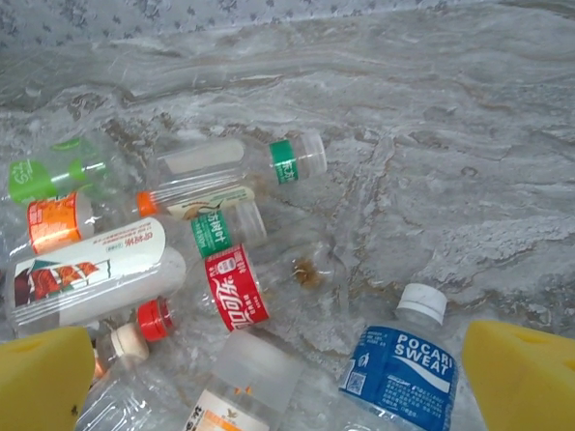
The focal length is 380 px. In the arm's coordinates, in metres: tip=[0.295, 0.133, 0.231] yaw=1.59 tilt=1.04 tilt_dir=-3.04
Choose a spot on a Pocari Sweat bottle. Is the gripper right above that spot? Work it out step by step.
Pocari Sweat bottle: pixel (403, 363)
Spot straight below the gripper: (325, 414)
Offset right in the picture ~ 0.052 m
Offset up in the picture ~ 0.021 m
Picture right, in the arm's axes = (cos(yaw), sin(yaw)) = (cos(1.59), sin(1.59)) = (-0.019, 1.000)
Picture up, in the arm's axes = (-sin(yaw), cos(yaw)) = (-1.000, -0.019)
Move = offset right * picture right + offset up * picture up = 0.052 * (-0.019, 1.000) + 0.021 * (-1.000, -0.019) = (-0.022, 0.052) m
Goal = tip + move = (0.295, 0.133) + (-0.022, 0.052) = (0.273, 0.185) m
Length of the move = sqrt((-0.022)**2 + 0.052**2) = 0.056 m
Lined up (within 0.02 m)? 0.056 >= 0.02, so no
